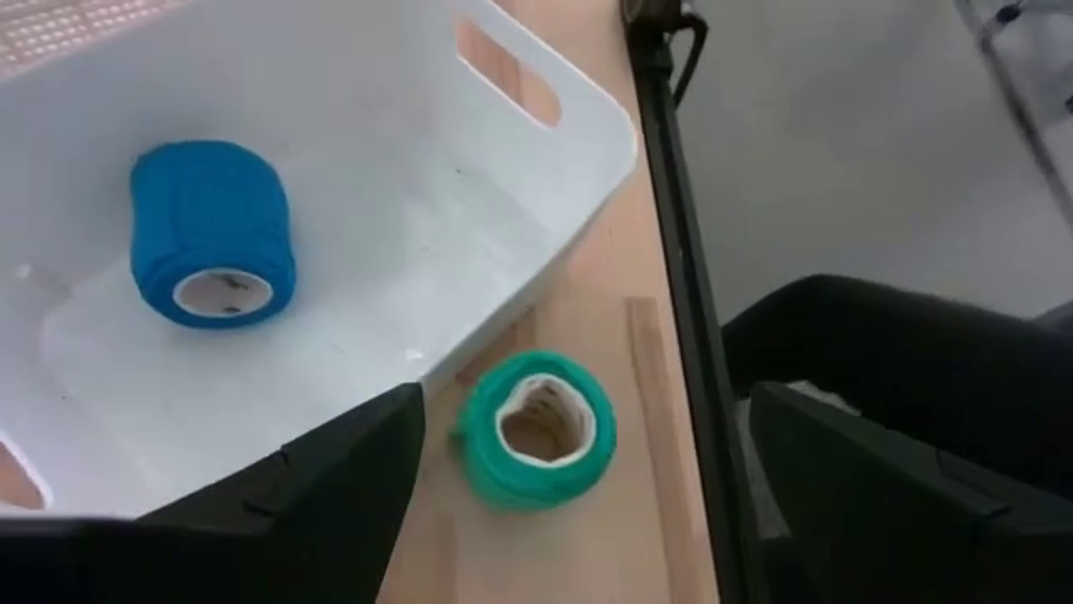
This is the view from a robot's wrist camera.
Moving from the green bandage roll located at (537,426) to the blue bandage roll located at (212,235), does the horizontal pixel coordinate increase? No.
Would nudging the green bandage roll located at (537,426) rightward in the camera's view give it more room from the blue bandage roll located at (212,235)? Yes.
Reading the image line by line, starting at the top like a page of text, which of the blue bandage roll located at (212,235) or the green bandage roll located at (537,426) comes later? The green bandage roll.
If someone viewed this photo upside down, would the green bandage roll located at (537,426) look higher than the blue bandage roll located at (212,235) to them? Yes.
